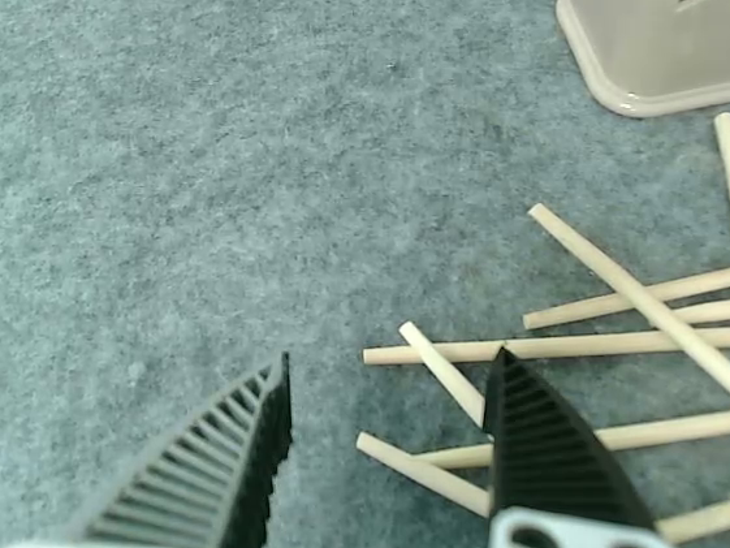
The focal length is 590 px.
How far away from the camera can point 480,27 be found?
194 millimetres

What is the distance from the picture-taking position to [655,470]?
0.148 meters

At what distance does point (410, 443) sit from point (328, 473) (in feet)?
0.071

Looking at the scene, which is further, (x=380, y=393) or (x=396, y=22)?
(x=396, y=22)

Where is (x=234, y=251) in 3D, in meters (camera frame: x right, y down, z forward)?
(-0.037, -0.006, 0.168)

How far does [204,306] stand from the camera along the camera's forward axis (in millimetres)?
163

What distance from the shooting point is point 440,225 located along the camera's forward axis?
6.70 inches

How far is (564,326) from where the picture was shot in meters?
0.159

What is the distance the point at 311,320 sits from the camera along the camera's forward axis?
161 mm

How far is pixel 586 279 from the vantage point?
16.4 centimetres

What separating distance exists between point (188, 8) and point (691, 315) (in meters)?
0.182

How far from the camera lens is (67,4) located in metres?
0.202

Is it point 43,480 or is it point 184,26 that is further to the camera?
point 184,26

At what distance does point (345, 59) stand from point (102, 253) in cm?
9.7

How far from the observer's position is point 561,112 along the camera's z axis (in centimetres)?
18.2

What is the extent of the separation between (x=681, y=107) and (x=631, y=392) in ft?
0.285

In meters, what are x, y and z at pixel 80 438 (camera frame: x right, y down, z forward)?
(-0.074, 0.042, 0.152)

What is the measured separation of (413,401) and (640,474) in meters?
0.056

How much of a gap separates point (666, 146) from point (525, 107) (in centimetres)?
4.2

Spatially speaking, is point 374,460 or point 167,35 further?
point 167,35

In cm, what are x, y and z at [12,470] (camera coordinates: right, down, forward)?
(-9.0, 5.0, 14.9)
